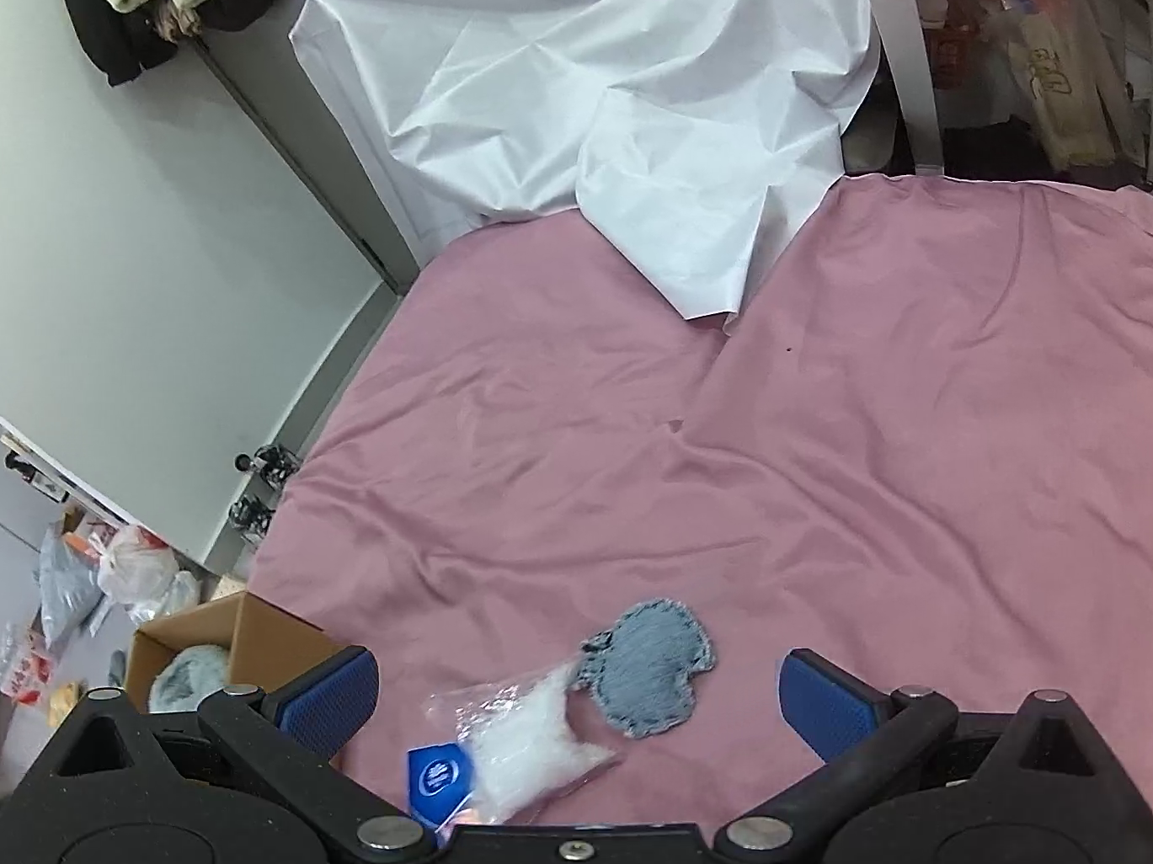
Would a 3cm slot accommodate the grey-blue plush toy seen at (636,669) widthwise? Yes or no? Answer: No.
Estimate depth: the white sheet. [centimetres] No need to be exact. Number only. Answer: 52
How far are the white sheet seen at (678,95) and the cardboard box seen at (275,646) from each other (centimetres)? No need to be exact. Number only. Answer: 58
Can you tell how far the cardboard box is from the camera (centimetres)? No need to be exact. Number only. Answer: 34
How far into the scene is the grey-blue plush toy seen at (636,669), counting from the camera (centimetres)? No need to be exact. Number only. Answer: 28
